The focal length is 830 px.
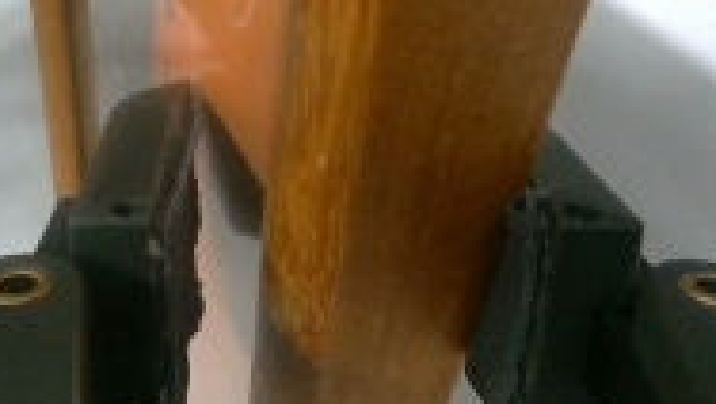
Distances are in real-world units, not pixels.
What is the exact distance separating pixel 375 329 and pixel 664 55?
0.159m

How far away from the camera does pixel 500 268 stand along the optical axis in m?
0.082

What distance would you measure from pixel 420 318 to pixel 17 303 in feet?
0.126

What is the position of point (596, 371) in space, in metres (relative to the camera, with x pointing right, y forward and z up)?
(0.020, 0.078, -0.015)

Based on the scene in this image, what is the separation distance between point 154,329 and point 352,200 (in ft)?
0.070

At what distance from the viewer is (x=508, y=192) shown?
76 mm

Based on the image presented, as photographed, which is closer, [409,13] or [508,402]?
[409,13]

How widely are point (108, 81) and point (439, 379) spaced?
82 mm

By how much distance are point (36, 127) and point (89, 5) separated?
5.64 inches

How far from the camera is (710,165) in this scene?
0.195m

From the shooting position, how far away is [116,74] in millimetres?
133

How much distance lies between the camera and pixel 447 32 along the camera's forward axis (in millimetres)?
60

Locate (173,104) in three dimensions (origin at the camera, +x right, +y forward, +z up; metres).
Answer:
(-0.021, 0.093, 0.011)

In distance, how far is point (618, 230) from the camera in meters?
0.074

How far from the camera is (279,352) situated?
0.082m

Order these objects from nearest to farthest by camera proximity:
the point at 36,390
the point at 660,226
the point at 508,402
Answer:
the point at 36,390 → the point at 508,402 → the point at 660,226

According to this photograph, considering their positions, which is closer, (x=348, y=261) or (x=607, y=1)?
(x=348, y=261)

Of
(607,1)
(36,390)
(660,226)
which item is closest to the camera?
(36,390)

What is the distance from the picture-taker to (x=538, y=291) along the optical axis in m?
0.077

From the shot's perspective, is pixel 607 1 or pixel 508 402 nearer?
pixel 508 402

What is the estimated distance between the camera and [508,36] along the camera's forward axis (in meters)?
0.063

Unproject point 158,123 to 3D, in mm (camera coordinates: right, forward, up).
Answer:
(-22, 87, 8)
